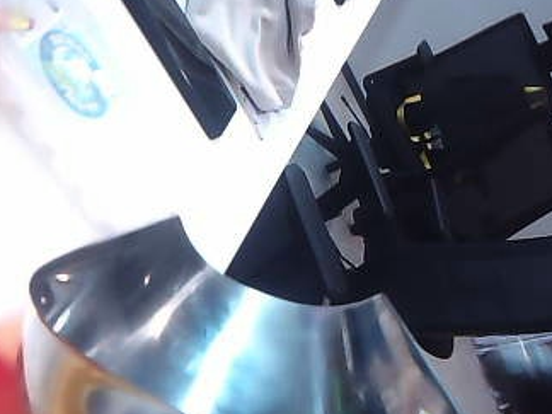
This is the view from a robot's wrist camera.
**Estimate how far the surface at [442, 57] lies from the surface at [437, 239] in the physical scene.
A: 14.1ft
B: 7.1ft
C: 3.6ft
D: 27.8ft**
C

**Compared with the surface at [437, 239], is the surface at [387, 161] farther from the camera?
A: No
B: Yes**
B

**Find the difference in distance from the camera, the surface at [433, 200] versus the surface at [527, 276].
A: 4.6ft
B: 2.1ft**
B

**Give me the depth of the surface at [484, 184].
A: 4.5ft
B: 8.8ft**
B

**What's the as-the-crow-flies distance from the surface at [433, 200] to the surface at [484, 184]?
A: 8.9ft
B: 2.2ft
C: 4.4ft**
B

